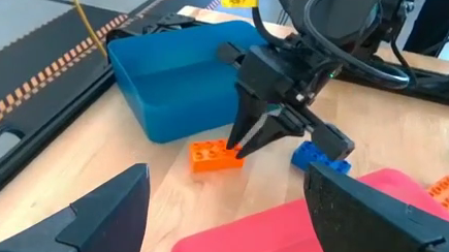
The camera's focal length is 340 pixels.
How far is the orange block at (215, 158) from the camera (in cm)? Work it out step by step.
Real size ≈ 3.6 cm
Endpoints: (214, 141), (217, 169)
Size in pixels = √((217 - 214)² + (169 - 141)²) = 28 px
Distance = focal length · real size / size in pixels = 340 · 3.6 / 28 = 43.7 cm
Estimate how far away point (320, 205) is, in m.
0.093
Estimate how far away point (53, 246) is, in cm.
5.8
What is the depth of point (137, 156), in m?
0.423
